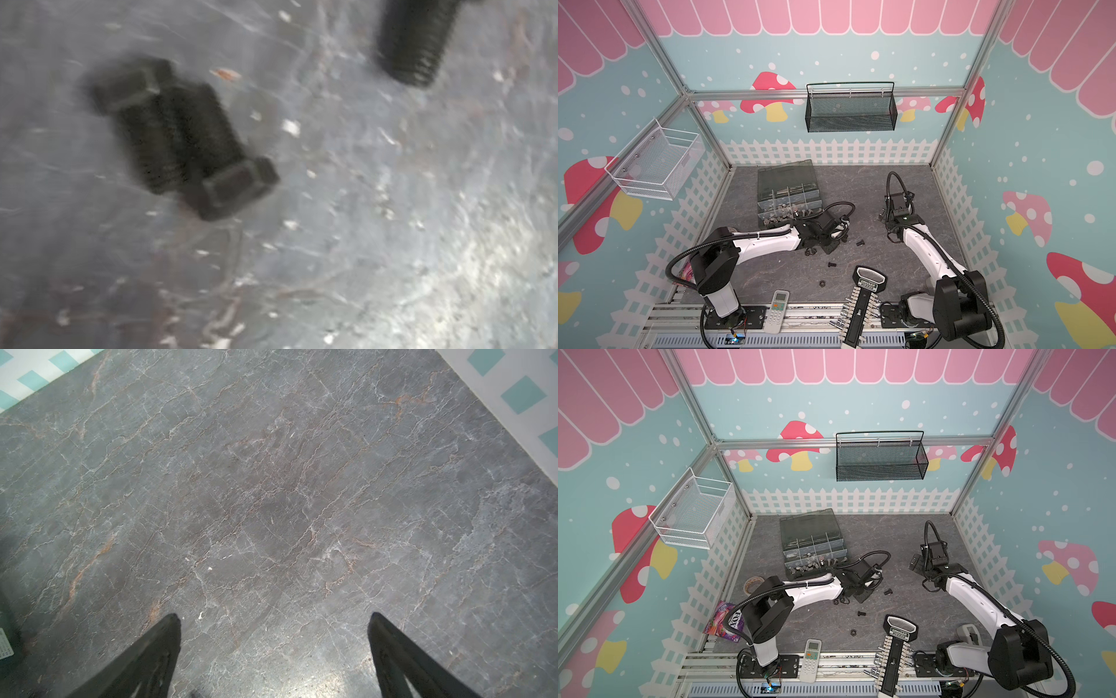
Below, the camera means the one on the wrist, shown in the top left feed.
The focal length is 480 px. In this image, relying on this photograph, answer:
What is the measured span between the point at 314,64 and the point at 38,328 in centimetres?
11.3

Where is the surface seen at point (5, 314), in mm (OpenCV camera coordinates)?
(-84, 40, 137)

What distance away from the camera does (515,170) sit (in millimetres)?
156

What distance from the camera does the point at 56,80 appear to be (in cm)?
13.9

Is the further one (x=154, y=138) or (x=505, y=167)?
(x=505, y=167)

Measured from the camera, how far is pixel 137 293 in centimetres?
14.2

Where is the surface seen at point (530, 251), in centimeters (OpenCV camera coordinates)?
(7.1, 2.0, 15.7)

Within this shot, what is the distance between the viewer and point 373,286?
151 millimetres

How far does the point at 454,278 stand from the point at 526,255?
0.85 inches

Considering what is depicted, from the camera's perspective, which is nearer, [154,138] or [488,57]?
[154,138]

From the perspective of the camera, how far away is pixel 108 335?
0.141 meters

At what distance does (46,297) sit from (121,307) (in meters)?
0.023

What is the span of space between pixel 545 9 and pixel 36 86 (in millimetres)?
156

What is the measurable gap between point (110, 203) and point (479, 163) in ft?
0.363

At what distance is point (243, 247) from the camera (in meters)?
0.146

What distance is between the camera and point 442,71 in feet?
0.503

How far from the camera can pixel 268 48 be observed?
0.482 ft

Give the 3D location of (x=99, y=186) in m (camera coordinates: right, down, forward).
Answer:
(-0.056, 0.003, 0.141)

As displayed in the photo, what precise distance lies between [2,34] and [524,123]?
0.529ft

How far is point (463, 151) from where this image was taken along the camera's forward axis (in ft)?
0.506
